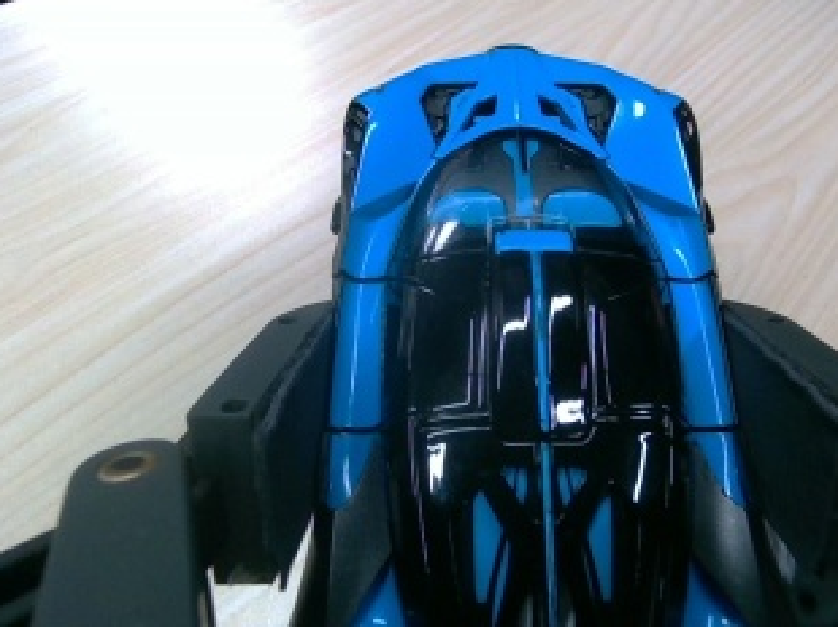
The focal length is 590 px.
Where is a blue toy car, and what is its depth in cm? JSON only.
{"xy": [533, 449], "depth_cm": 7.5}
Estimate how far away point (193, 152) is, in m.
0.266
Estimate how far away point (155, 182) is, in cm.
25.6
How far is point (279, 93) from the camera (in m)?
0.291
